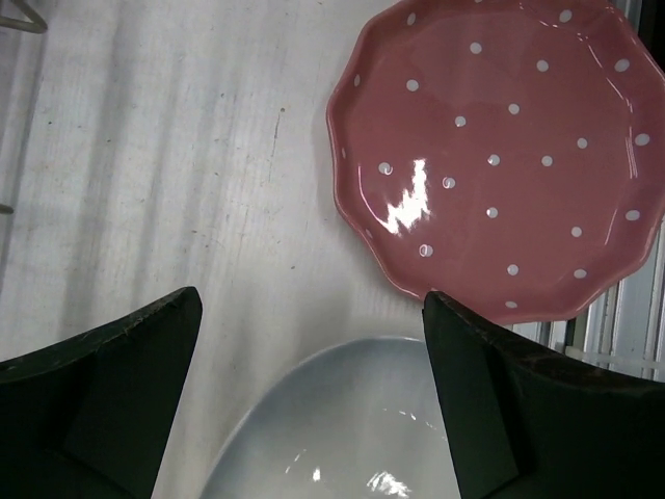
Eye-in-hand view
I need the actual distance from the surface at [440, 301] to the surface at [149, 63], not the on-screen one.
Around 20.8 cm, point to point.
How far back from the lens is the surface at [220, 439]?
The camera is 22.6 cm from the surface at [220, 439].
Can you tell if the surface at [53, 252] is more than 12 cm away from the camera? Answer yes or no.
yes
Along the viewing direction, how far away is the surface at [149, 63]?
It's about 22.9 cm away.
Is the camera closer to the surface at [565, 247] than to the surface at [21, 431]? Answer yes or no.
no
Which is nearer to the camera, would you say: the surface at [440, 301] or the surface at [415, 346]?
It's the surface at [440, 301].
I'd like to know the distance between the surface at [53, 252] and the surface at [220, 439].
That's roughly 13.9 cm.
